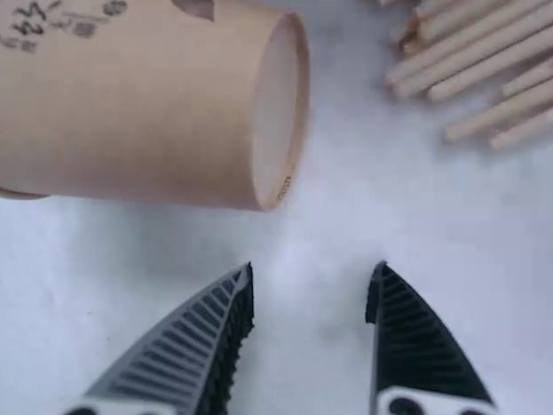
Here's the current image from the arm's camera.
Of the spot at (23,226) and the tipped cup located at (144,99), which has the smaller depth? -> The tipped cup located at (144,99).
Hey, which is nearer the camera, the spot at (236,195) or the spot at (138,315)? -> The spot at (236,195).
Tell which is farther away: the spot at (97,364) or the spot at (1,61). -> The spot at (97,364).
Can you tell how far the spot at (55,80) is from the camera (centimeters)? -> 9.7 centimetres.
